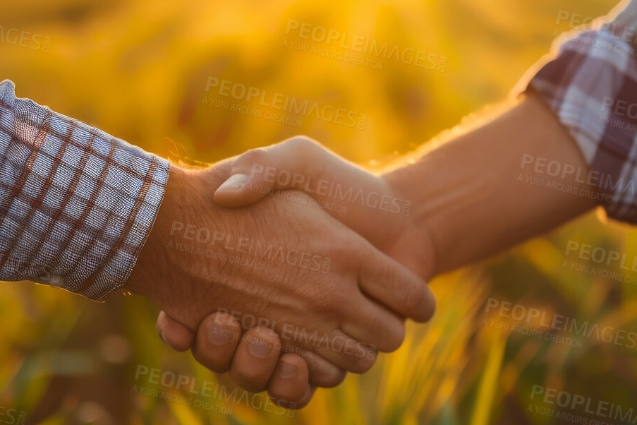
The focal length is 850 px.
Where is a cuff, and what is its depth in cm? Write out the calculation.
Location: (86, 207)
Edge pixels: (79, 291), (92, 128)
Span in pixels = √((92 − 79)² + (291 − 128)²) = 164 px
Real span ≈ 8.5 cm
Depth = focal length × real span / span in pixels = 850 × 8.5 / 164 = 44.1 cm
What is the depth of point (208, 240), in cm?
48.8
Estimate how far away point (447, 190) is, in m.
0.55
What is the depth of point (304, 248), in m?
0.51
